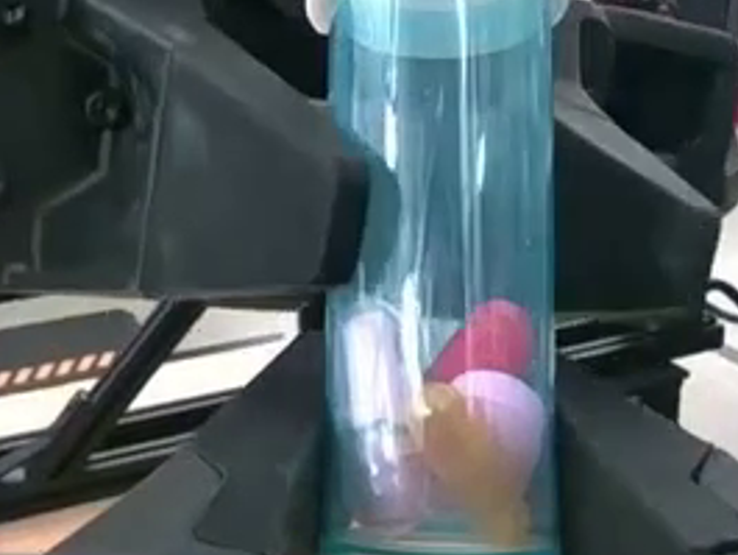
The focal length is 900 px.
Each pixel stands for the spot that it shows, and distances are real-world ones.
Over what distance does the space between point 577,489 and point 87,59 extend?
85 millimetres

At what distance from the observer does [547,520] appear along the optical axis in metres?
0.081

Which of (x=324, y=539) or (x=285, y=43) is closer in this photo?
(x=324, y=539)

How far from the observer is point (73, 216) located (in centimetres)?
12.0

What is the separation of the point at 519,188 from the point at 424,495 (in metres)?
0.027

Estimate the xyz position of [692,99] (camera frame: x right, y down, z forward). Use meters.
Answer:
(0.067, -0.037, 0.188)

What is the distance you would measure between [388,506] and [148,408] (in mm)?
546

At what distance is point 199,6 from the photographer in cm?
11.6

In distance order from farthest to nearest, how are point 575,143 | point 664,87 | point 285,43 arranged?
point 664,87 > point 285,43 > point 575,143

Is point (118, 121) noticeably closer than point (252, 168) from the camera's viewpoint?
No

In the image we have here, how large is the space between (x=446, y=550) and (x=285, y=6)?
107 mm

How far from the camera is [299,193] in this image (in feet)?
0.261

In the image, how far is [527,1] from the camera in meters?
0.080

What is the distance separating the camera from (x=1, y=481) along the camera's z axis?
51.8cm

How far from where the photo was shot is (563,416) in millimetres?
84

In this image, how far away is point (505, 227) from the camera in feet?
0.258

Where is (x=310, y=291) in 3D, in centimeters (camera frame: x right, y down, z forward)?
(-0.6, 0.1, 8.6)

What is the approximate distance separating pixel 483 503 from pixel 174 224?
1.69 inches

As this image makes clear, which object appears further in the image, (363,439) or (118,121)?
(118,121)

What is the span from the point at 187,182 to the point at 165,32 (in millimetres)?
19

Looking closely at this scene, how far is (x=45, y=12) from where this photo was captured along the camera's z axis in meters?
0.119

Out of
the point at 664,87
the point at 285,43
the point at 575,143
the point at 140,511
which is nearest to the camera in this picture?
the point at 140,511

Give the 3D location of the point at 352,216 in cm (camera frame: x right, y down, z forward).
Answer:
(-0.2, -0.5, 7.6)
